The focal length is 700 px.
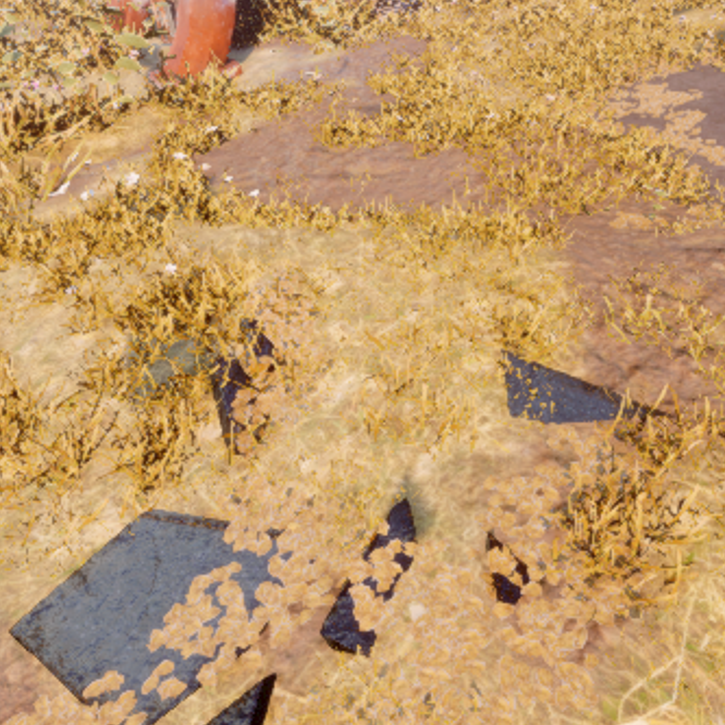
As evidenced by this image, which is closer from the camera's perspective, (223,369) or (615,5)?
(223,369)

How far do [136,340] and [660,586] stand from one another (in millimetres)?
6179

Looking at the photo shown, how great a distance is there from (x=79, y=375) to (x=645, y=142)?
972 centimetres

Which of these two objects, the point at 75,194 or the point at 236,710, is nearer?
the point at 236,710

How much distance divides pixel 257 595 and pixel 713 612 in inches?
132

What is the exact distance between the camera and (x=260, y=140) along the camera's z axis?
13.6m

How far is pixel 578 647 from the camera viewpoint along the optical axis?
487cm

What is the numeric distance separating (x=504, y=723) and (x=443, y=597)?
0.92 metres

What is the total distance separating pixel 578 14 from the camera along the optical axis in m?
19.0

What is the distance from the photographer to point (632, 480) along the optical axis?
547 centimetres

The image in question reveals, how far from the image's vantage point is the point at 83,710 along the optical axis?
547cm

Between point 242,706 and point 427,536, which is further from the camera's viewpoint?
point 427,536

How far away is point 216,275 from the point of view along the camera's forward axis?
8.88 m

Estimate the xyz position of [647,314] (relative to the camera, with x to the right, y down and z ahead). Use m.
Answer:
(3.08, -0.55, 7.31)

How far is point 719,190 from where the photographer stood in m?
10.2

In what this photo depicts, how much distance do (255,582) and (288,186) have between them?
7.23 metres

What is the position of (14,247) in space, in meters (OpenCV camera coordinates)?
(-5.20, -1.82, 10.65)

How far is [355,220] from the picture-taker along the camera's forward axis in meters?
10.1

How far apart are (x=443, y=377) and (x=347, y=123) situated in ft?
24.2

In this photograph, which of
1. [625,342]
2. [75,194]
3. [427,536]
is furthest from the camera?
[75,194]

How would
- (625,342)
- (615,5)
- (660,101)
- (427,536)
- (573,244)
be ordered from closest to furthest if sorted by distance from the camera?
(427,536), (625,342), (573,244), (660,101), (615,5)

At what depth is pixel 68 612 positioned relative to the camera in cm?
612

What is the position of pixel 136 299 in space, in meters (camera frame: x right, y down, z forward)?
(-2.79, -0.86, 8.84)
